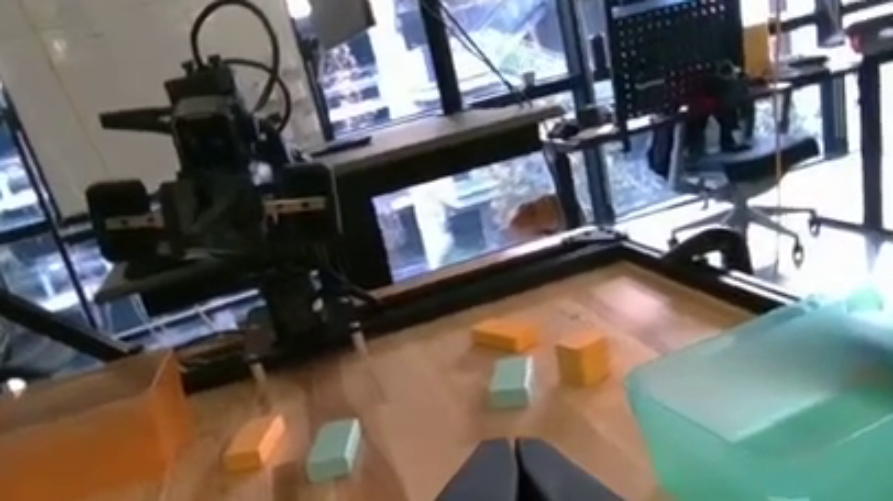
how much further does the gripper need to advance to be level with the teal plastic bin near (839, 416)
Answer: ~28.6 centimeters
The gripper must shift which way to line up with the teal plastic bin near (839, 416), left or right?
Answer: right
